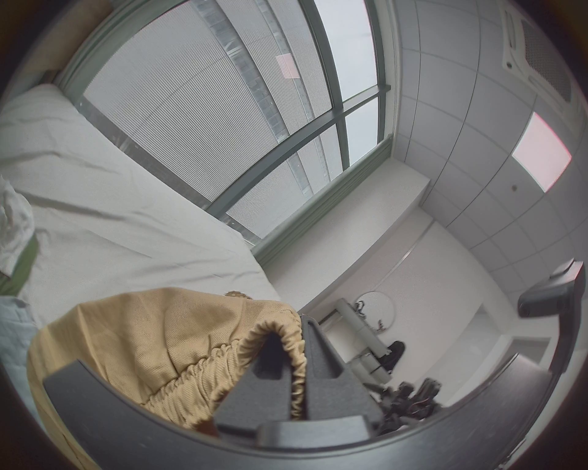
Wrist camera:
Out of the point at (431, 178) and the point at (396, 239), which is closer in?
the point at (431, 178)
Need depth of the point at (401, 180) from the camera.
6.9 ft
Which one is closer up, the point at (315, 225) or the point at (275, 147)?
the point at (275, 147)
From the camera's point of view, which is nearer: the point at (407, 334) or the point at (216, 284)?
the point at (216, 284)
